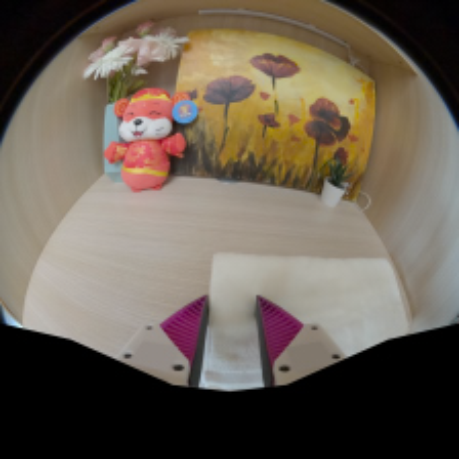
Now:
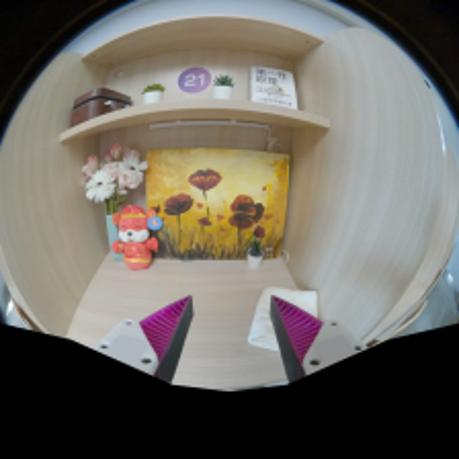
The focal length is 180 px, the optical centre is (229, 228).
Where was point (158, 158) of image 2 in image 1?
[206, 36]
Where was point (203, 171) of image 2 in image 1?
[274, 56]
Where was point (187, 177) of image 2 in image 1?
[249, 58]
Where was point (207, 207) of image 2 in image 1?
[276, 101]
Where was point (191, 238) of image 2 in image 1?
[242, 144]
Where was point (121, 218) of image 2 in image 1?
[130, 103]
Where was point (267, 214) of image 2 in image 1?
[352, 135]
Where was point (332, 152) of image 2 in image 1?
out of view
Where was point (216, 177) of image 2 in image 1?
[291, 66]
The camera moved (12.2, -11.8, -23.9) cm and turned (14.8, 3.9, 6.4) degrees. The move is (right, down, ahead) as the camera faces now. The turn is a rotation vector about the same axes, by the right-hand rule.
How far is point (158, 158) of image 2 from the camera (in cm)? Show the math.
Same point in image 1: (206, 36)
Lens distortion: too large to triangulate
Depth ≈ 53.0 cm
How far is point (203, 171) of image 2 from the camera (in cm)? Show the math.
Same point in image 1: (274, 56)
Lens distortion: too large to triangulate
Depth ≈ 55.7 cm
